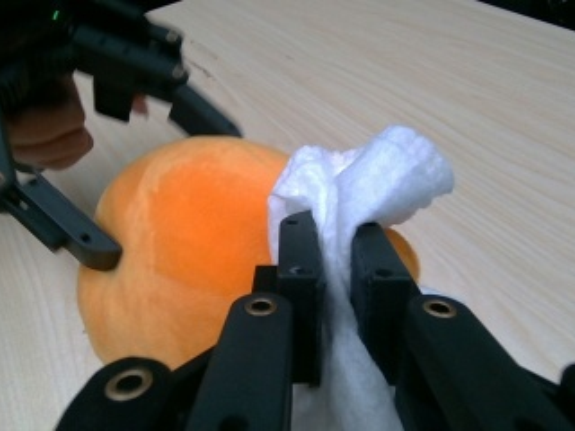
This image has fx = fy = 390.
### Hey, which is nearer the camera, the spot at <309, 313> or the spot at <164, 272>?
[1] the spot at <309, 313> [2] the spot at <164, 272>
1

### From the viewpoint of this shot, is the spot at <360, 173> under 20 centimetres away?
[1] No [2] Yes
2

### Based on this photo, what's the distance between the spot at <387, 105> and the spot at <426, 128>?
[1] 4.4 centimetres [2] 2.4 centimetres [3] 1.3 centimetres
1

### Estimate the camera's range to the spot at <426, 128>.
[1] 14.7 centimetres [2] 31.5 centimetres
2

